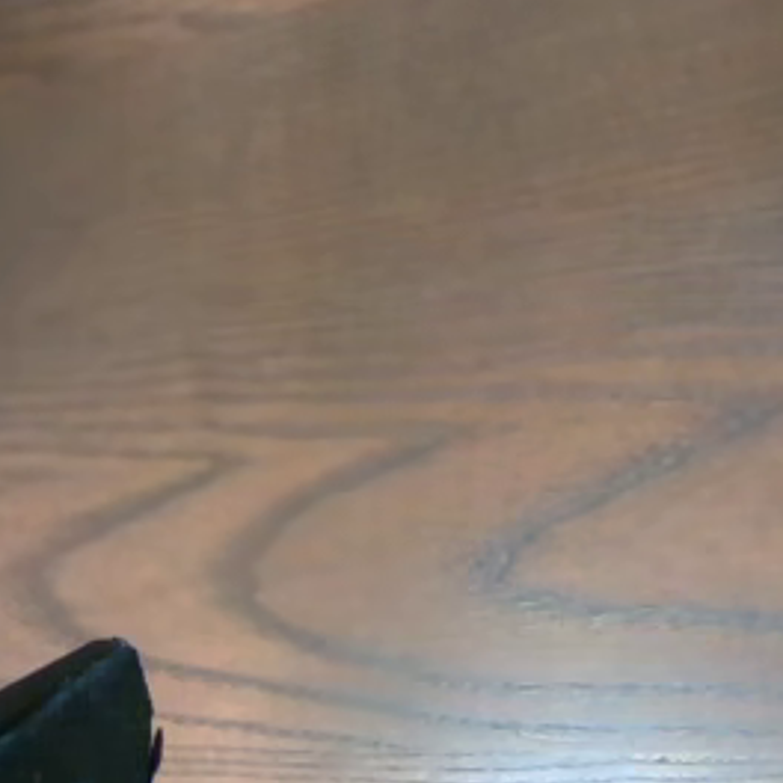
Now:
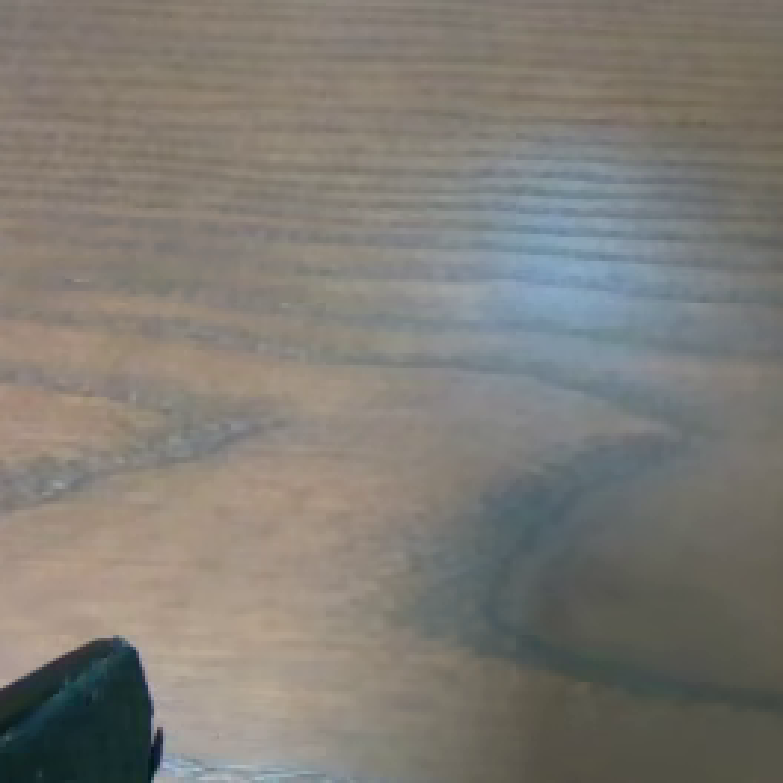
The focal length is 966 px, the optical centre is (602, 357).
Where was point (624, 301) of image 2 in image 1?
out of view
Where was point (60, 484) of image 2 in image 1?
[669, 461]
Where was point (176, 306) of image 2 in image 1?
[705, 330]
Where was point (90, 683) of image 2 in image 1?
on the gripper
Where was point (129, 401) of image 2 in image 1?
[694, 400]
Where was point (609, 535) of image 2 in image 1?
out of view
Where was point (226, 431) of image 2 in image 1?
[763, 411]
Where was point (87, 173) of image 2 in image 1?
[619, 245]
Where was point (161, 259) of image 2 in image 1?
[686, 298]
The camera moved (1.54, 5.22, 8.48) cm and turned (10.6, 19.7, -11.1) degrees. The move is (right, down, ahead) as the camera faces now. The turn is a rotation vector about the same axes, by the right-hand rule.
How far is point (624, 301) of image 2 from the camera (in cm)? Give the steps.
In image 1: out of view, so can't triangulate
Depth by eye ~ 20.4 cm
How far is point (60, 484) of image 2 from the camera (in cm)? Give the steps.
In image 1: (669, 461)
Lens distortion: small
Corrected for the turn = (669, 461) rotated by (-10.6, -19.7, 11.1) degrees = (285, 635)
Parallax in x = 285 - 60 = 225 px
Pixels from centre = 285 - 602 = -317 px
Depth = (focal length * move right - pixels from centre * move ahead) / parallax = (966 * 1.54 - (-317) * 8.48) / 225 = (1487.64 - (-2688.16)) / 225 = 4175.8 / 225 = 18.6 cm
